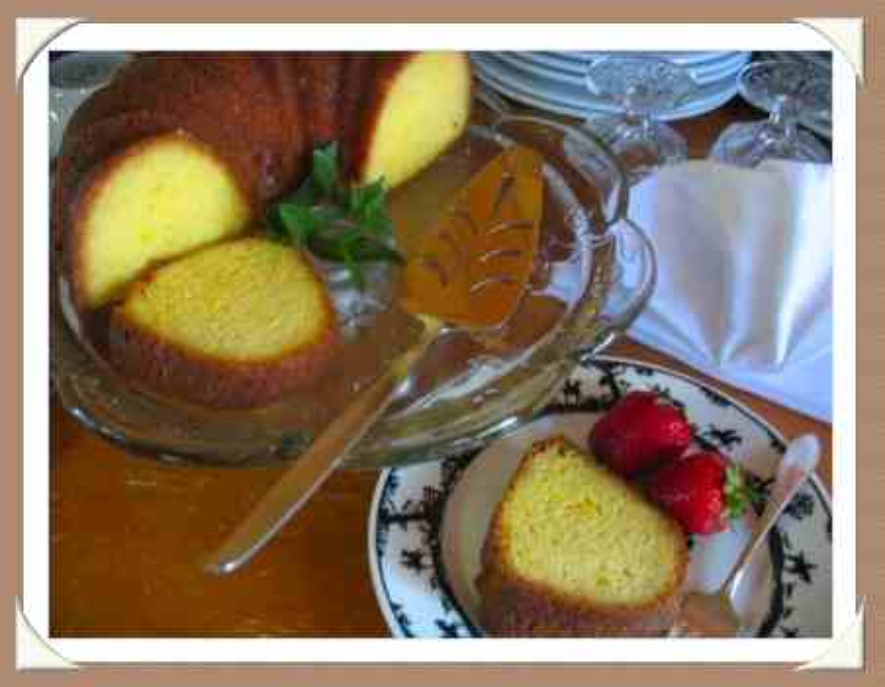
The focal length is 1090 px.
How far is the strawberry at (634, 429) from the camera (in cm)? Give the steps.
Edge pixels: (594, 455), (683, 411)
Actual size ≈ 6.0 cm
Size in the image = √((683 − 594)² + (455 − 411)²) = 99 px
Distance = focal length × actual size ÷ size in the image = 1090 × 6.0 ÷ 99 = 66.1 cm
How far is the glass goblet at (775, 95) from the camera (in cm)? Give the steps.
Edge pixels: (709, 151), (831, 151)
Actual size ≈ 10.5 cm
Size in the image = 831 − 709 = 122 px
Distance = focal length × actual size ÷ size in the image = 1090 × 10.5 ÷ 122 = 93.8 cm
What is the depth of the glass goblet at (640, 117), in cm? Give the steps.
Edge pixels: (633, 53), (634, 181)
Actual size ≈ 10.8 cm
Size in the image = √((634 − 633)² + (181 − 53)²) = 128 px
Distance = focal length × actual size ÷ size in the image = 1090 × 10.8 ÷ 128 = 92.0 cm
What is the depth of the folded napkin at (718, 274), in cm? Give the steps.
Edge pixels: (799, 161), (799, 412)
Actual size ≈ 18.2 cm
Size in the image = 412 − 161 = 251 px
Distance = focal length × actual size ÷ size in the image = 1090 × 18.2 ÷ 251 = 79.0 cm
